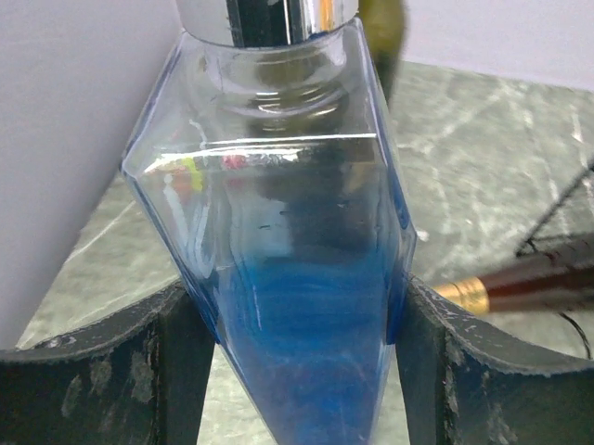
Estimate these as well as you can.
<question>depth from camera for point x=14, y=176
Measure in centimetres.</question>
<answer>Around 34.2 cm.</answer>
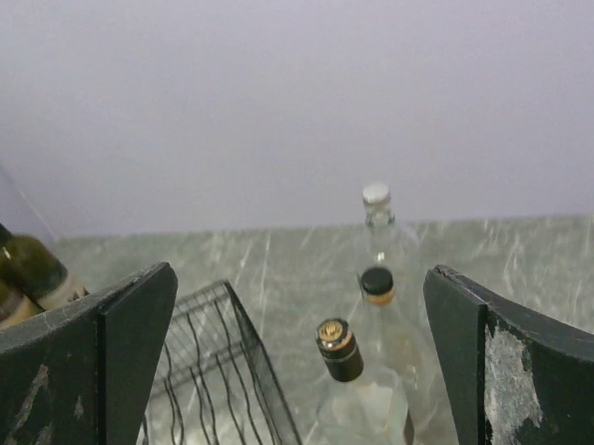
<question>depth from camera for point x=545, y=290
Measure in centimetres.</question>
<answer>Around 61.0 cm.</answer>
